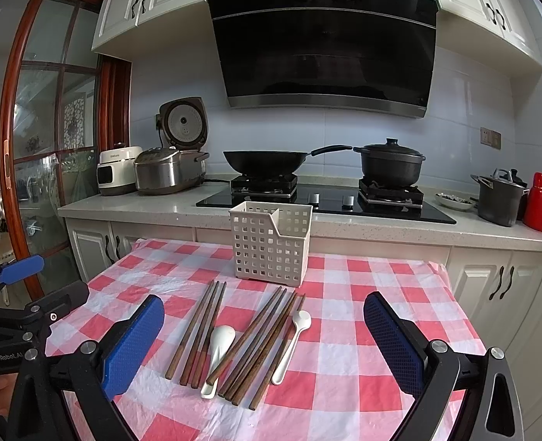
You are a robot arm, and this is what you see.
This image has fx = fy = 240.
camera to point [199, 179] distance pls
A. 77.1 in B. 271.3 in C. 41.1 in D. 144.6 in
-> C
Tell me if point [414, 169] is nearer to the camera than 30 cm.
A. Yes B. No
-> B
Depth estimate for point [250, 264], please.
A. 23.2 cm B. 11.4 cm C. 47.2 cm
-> C
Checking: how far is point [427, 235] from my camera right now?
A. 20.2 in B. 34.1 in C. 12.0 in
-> A
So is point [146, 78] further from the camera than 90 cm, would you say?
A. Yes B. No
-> A
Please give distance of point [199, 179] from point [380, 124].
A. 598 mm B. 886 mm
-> B
